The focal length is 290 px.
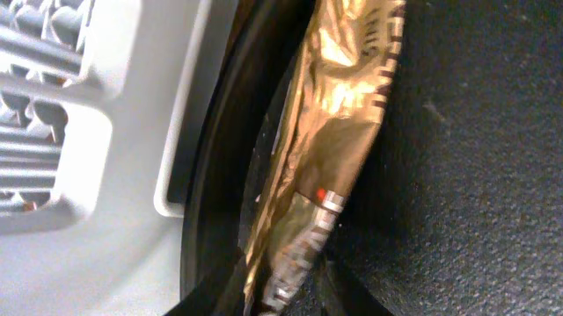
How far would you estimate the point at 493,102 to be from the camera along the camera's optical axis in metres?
0.090

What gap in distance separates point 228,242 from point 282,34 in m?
0.092

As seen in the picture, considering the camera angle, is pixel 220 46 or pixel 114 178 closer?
pixel 114 178

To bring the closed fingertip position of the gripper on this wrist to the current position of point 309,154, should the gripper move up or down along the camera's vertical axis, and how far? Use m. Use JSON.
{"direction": "up", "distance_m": 0.036}

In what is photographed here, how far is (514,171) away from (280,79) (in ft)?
0.292

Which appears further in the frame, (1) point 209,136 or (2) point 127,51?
(1) point 209,136

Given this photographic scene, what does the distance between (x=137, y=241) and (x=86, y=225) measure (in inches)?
0.84

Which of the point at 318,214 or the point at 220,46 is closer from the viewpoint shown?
the point at 318,214

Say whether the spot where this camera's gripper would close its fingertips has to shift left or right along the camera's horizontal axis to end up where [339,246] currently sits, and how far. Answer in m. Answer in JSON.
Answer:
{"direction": "right", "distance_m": 0.023}

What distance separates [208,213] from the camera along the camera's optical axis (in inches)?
4.78

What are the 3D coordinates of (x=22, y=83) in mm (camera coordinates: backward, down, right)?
(-77, -20, -70)

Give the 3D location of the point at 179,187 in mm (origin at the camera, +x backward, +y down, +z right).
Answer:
(-117, 12, -41)

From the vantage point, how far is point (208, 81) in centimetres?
11.7

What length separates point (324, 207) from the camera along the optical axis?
0.282 feet

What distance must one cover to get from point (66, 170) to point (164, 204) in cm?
3.6

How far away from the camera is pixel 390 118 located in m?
0.104

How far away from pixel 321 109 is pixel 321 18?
0.113 ft

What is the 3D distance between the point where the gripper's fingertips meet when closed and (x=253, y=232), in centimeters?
1.7

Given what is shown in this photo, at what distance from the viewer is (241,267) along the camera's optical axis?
0.292 feet

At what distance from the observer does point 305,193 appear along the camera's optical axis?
0.093 meters

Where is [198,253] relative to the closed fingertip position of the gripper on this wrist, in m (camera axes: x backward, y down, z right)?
(-0.024, 0.005, -0.033)

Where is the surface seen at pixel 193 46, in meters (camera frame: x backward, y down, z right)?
(-0.106, -0.042, -0.032)

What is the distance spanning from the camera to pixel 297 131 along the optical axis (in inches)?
4.17

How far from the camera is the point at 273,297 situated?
89mm
